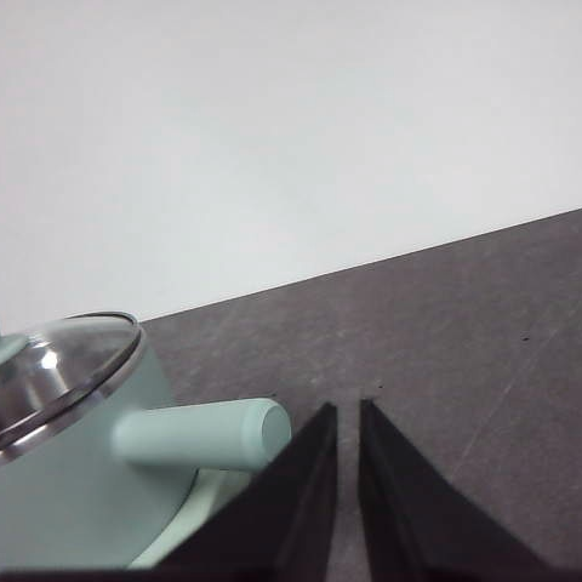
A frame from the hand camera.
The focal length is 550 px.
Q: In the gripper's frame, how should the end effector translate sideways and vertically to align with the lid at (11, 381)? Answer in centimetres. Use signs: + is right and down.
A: [-16.5, 6.8]
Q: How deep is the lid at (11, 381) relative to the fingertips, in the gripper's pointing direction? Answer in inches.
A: 5.2
